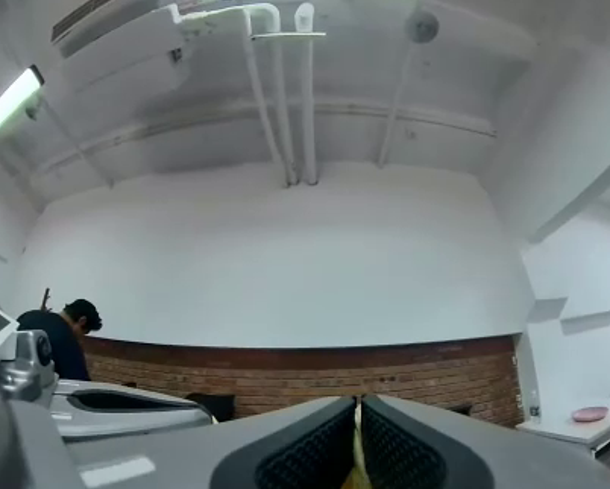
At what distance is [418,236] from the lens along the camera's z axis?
5.428 ft

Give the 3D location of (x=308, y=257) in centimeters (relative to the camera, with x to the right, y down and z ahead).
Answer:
(2.5, 9.2, 166.4)

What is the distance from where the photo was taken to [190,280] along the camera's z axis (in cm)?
169.2

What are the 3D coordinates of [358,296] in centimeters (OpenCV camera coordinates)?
(35.4, 34.9, 147.0)

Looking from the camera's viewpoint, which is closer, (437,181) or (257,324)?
(257,324)

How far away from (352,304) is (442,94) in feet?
6.217

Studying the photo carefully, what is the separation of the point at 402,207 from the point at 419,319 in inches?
37.90

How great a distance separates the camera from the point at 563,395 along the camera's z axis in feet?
2.460

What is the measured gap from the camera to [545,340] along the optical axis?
100.2 cm

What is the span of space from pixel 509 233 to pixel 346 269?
150.1 cm

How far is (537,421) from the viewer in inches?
27.10

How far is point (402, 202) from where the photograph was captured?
1.839 meters

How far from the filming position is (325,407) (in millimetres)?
88

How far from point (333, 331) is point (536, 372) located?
60.77 inches

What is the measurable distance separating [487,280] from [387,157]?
56.63 inches

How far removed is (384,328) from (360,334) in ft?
0.548

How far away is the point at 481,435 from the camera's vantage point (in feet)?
0.144

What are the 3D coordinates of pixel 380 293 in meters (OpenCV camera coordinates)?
(0.503, 0.331, 1.460)

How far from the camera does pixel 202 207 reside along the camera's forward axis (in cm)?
203.7

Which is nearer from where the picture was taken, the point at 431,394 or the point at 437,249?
the point at 431,394

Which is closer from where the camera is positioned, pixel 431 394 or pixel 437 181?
pixel 431 394
